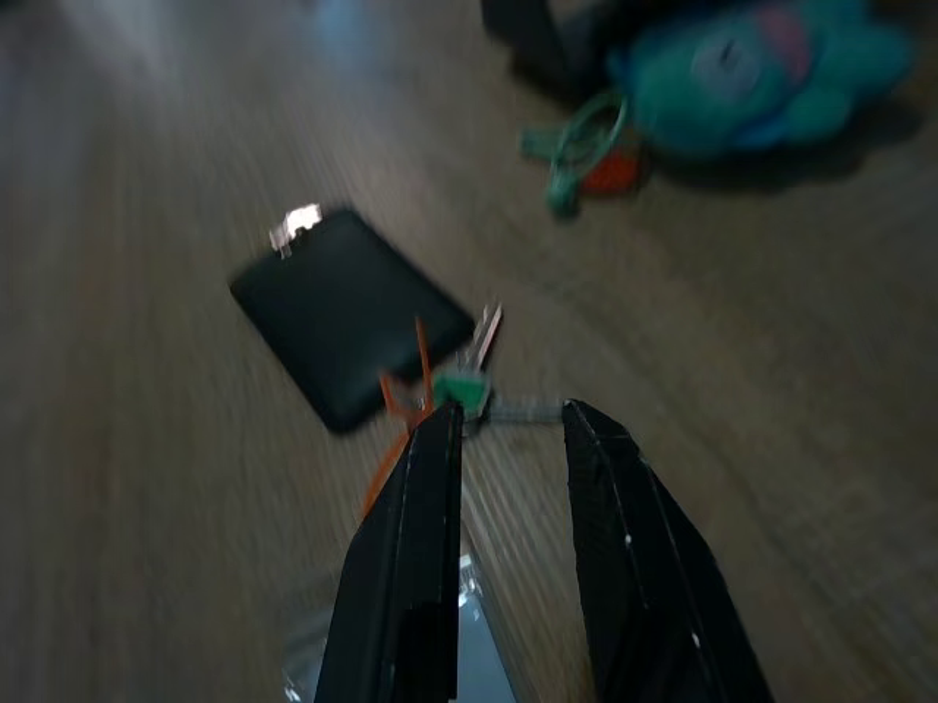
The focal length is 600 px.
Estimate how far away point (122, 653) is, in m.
0.185
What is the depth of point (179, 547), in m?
0.202
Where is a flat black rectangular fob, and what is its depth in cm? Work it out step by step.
Position in the image: (349, 315)
Opposite edges: (277, 357), (405, 257)
Apparent size = sqrt((405 - 277)**2 + (357 - 257)**2) = 162 px
True size ~ 6.5 cm
Distance from the camera = focal length * true size / apparent size = 600 * 6.5 / 162 = 24.1 cm
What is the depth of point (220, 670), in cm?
17.5
